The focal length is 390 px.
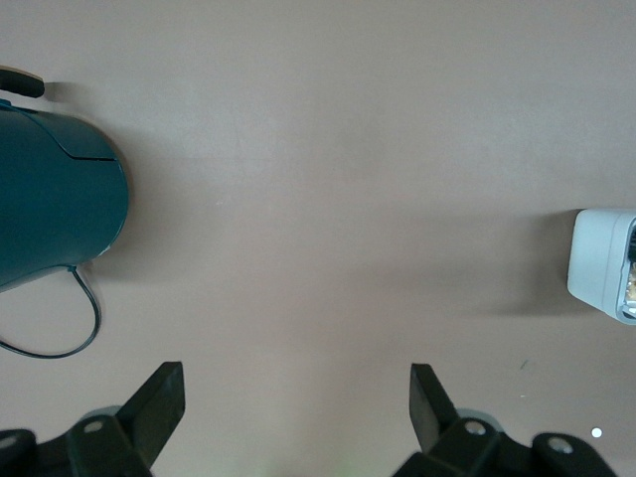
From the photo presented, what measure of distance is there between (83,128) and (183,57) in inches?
6.91

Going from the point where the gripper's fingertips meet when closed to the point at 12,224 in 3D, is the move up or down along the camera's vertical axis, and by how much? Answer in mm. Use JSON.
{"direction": "up", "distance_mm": 81}

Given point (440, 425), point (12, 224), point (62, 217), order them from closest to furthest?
point (440, 425) → point (12, 224) → point (62, 217)

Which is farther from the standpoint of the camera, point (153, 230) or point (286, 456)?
point (286, 456)

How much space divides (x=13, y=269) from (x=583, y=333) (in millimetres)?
800

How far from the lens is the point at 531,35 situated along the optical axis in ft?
1.815

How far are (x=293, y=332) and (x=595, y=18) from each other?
0.649 meters

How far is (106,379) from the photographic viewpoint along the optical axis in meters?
0.659

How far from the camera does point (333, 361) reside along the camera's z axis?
645 millimetres

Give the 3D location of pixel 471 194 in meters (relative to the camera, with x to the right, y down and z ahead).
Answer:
(0.232, -0.075, 0.592)

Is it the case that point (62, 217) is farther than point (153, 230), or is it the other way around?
point (153, 230)

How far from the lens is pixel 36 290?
0.633 meters

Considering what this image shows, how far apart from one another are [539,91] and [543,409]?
52.3 cm

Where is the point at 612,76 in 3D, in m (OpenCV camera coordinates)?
(0.428, -0.245, 0.562)

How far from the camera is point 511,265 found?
61.1 cm

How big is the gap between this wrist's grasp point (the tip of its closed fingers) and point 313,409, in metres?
0.547

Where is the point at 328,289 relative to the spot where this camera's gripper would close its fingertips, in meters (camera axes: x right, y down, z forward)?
(0.022, 0.013, 0.459)

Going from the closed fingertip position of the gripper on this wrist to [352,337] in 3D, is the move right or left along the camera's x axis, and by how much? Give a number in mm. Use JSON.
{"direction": "right", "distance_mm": 62}

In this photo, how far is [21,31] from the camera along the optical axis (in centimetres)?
56.1

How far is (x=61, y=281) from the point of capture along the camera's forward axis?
62.9 cm

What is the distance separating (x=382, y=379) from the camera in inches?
25.58

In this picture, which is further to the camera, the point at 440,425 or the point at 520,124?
the point at 520,124

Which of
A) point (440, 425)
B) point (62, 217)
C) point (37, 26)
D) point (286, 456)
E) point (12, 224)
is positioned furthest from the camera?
point (286, 456)

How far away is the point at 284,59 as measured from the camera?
0.563m

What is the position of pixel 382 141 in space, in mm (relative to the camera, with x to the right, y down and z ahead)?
(92, -153, 581)

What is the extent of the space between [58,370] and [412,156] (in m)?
0.693

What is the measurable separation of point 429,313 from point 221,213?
372 mm
